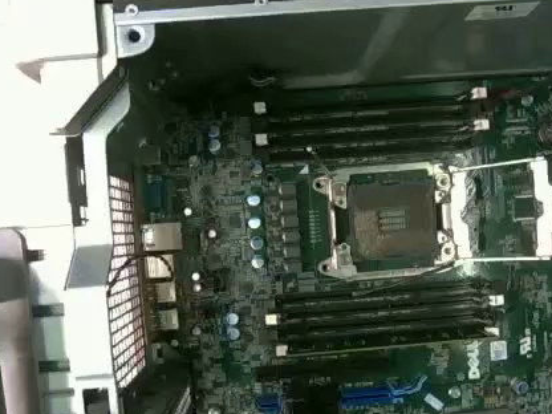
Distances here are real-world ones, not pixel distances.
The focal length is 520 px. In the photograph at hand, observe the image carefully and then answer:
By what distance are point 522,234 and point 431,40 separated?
15.4 cm

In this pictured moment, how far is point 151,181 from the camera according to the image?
345 millimetres

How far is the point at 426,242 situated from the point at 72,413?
10.93 inches

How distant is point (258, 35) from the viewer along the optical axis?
239mm

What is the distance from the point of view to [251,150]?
0.35m

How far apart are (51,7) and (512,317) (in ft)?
1.07

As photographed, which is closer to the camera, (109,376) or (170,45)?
(109,376)

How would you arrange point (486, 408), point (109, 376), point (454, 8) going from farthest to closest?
point (486, 408), point (454, 8), point (109, 376)

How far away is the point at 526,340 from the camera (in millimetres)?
351

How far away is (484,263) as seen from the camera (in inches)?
13.84

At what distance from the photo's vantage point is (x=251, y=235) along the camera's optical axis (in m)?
0.35

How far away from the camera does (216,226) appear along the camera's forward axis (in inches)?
13.82

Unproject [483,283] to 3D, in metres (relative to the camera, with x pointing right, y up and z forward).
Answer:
(0.141, -0.052, 0.350)

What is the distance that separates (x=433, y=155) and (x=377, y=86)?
0.196ft

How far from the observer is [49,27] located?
204 mm

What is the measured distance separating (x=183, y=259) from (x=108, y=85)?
0.16 meters

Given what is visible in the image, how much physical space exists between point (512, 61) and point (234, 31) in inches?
7.75

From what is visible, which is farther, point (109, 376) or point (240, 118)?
point (240, 118)

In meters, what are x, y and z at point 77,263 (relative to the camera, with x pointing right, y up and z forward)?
(-0.080, -0.023, 0.210)

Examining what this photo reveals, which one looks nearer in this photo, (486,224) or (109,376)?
(109,376)

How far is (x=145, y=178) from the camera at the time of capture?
1.117 feet

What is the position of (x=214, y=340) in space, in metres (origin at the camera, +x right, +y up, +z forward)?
(-0.042, -0.090, 0.348)

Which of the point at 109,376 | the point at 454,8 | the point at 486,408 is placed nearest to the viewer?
the point at 109,376
